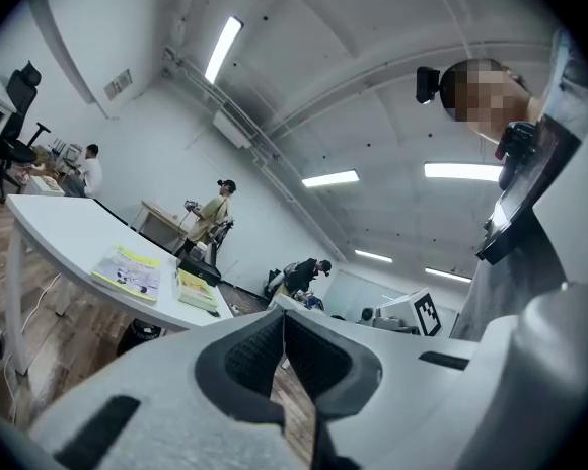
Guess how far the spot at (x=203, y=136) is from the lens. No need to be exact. I'd estimate 276 cm.
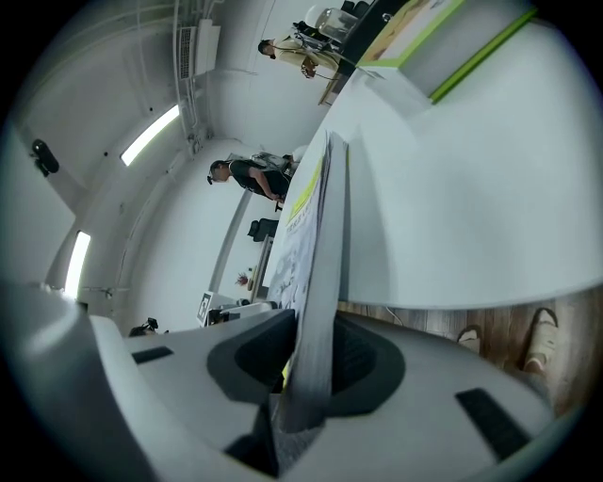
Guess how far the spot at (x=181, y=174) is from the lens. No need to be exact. I'd estimate 239 cm.
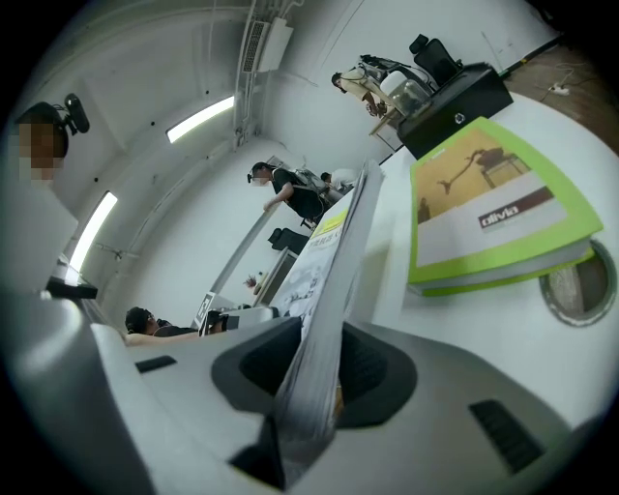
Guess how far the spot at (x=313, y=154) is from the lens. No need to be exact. I'd estimate 328 cm.
